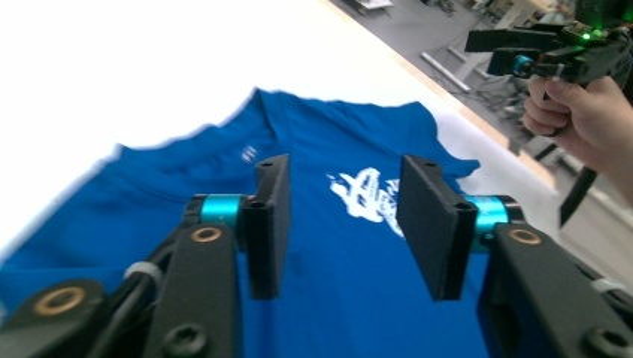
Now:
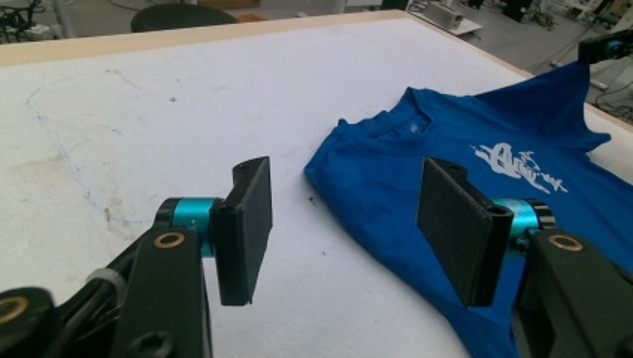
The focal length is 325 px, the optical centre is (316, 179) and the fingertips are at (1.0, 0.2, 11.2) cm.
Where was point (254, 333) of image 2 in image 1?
out of view
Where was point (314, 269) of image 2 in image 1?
out of view
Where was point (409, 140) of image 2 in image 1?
[233, 175]
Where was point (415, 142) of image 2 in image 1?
[243, 176]
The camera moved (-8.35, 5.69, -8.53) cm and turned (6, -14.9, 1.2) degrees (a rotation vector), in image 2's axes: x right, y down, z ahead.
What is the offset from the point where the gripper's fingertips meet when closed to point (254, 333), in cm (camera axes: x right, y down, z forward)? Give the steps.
Same point in image 1: out of view, so can't triangulate
Depth: about 16.2 cm
Right of the camera = (x - centre x) * depth / focal length = (254 - 316) * 16.2 / 325 = -3.1 cm
Down from the camera = (y - centre y) * depth / focal length = (333 - 179) * 16.2 / 325 = 7.7 cm
Offset = (right, down, depth) - fingertips = (-3.1, 7.7, 16.2) - (1.0, 0.2, 11.2) = (-4.1, 7.5, 5.0) cm
Is that point where the fingertips would close? no
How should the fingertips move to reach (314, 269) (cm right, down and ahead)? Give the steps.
Same point in image 1: out of view, so can't triangulate
Depth: about 19.5 cm
Right of the camera = (x - centre x) * depth / focal length = (314 - 316) * 19.5 / 325 = -0.1 cm
Down from the camera = (y - centre y) * depth / focal length = (269 - 179) * 19.5 / 325 = 5.4 cm
Offset = (right, down, depth) - fingertips = (-0.1, 5.4, 19.5) - (1.0, 0.2, 11.2) = (-1.1, 5.2, 8.3) cm
Is that point where the fingertips would close? no
